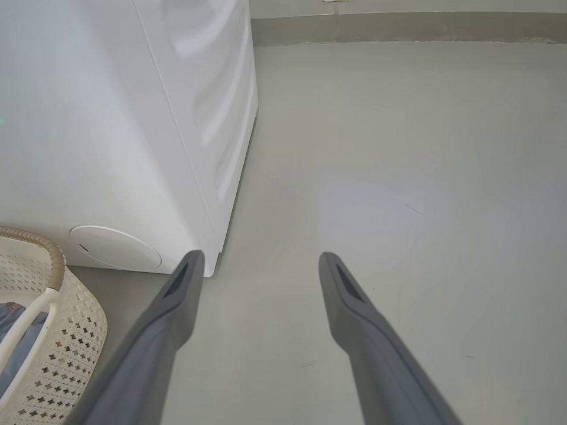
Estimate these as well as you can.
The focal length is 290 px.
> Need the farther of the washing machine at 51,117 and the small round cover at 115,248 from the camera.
small round cover
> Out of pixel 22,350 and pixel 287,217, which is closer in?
pixel 22,350
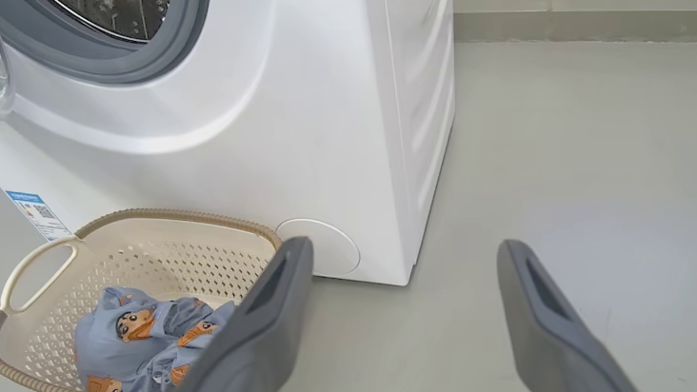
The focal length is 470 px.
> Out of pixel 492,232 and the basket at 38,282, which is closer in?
basket at 38,282
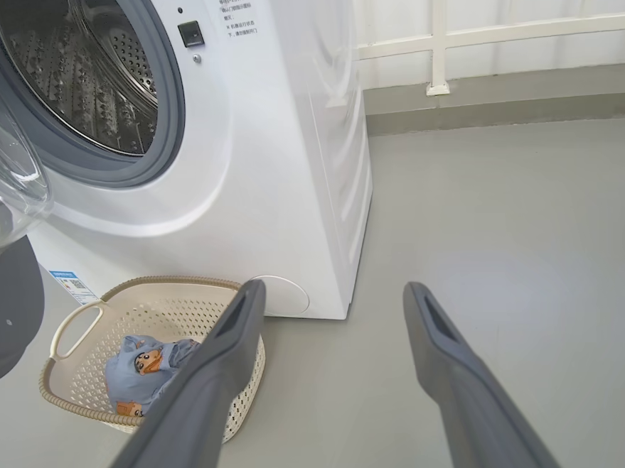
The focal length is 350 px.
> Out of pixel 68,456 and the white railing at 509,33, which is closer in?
pixel 68,456
